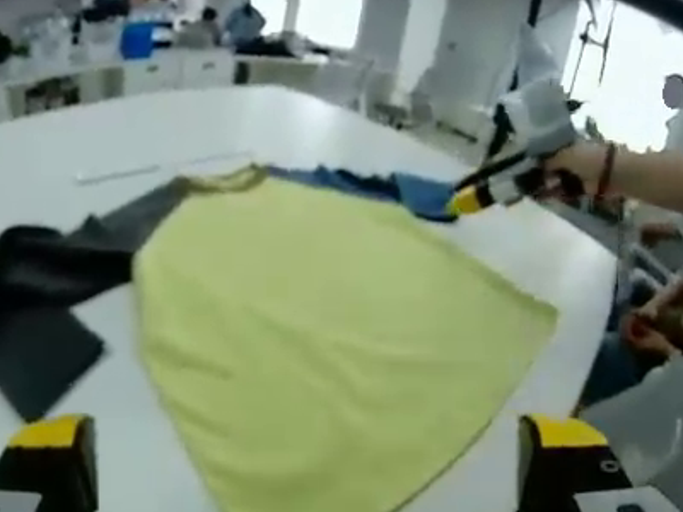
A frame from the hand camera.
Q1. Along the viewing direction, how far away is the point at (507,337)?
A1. Maybe 12.3in.

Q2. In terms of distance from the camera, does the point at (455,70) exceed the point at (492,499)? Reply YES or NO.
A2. YES

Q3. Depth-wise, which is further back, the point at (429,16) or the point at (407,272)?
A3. The more distant is the point at (429,16).

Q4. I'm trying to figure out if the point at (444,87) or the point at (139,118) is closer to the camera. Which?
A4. The point at (139,118) is closest.

